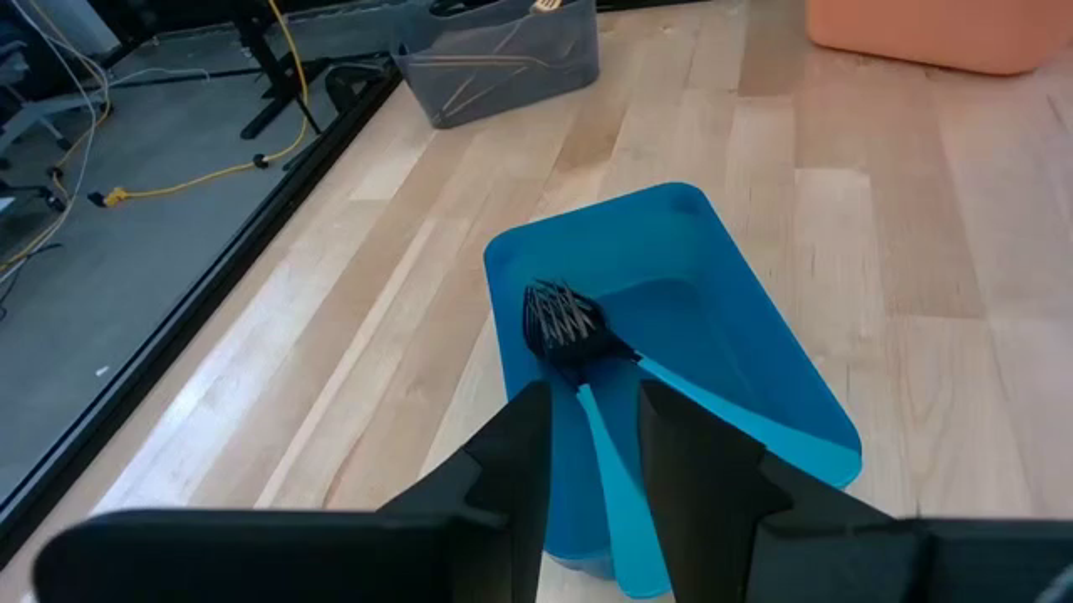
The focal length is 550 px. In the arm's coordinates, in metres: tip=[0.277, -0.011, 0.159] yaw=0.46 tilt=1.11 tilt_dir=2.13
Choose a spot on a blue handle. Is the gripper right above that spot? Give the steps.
Blue handle: at (642, 577)
Spot straight below the gripper: (633, 572)
Offset right in the image ≈ 0.003 m
Offset up in the image ≈ 0.000 m
Image right, in the arm's axes = (cos(yaw), sin(yaw)) = (cos(0.46), sin(0.46)) = (0.896, 0.444)
Image up, in the arm's axes = (-sin(yaw), cos(yaw)) = (-0.444, 0.896)
Move = offset right × image right + offset up × image up = 0.003 × (0.896, 0.444) + 0.000 × (-0.444, 0.896) = (0.003, 0.001) m
Goal = tip + move = (0.277, -0.011) + (0.003, 0.001) = (0.280, -0.010) m
Length of the move = √(0.003² + 0.001²) = 0.003 m
Lined up (within 0.02 m)? 0.003 < 0.02, so yes
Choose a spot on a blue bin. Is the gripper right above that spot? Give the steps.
Blue bin: at (642, 250)
Spot straight below the gripper: (633, 572)
Offset right in the image ≈ 0.026 m
Offset up in the image ≈ 0.192 m
Image right, in the arm's axes = (cos(yaw), sin(yaw)) = (cos(0.46), sin(0.46)) = (0.896, 0.444)
Image up, in the arm's axes = (-sin(yaw), cos(yaw)) = (-0.444, 0.896)
Move = offset right × image right + offset up × image up = 0.026 × (0.896, 0.444) + 0.192 × (-0.444, 0.896) = (-0.062, 0.184) m
Goal = tip + move = (0.277, -0.011) + (-0.062, 0.184) = (0.215, 0.173) m
Length of the move = √((-0.062)² + 0.184²) = 0.194 m
Lined up (within 0.02 m)? 0.194 ≥ 0.02, so no
